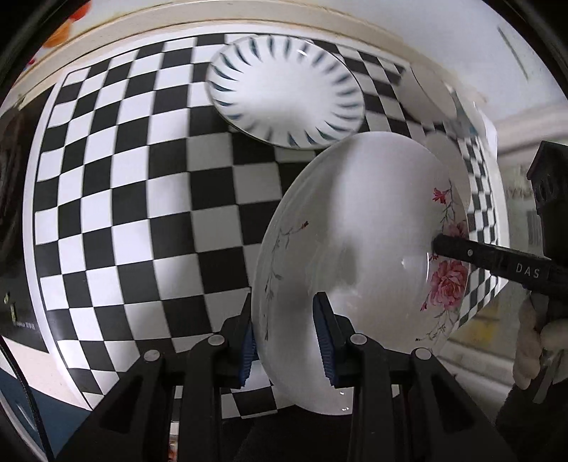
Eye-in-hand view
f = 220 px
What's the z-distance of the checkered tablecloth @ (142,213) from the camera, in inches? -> Roughly 6.8 inches from the viewpoint.
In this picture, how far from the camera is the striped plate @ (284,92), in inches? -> I'd estimate 8.4 inches.
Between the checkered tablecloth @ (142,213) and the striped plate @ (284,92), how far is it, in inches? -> Estimated: 8.1 inches.
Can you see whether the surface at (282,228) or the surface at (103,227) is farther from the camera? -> The surface at (103,227) is further away.
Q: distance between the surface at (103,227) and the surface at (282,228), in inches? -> ~7.5 inches
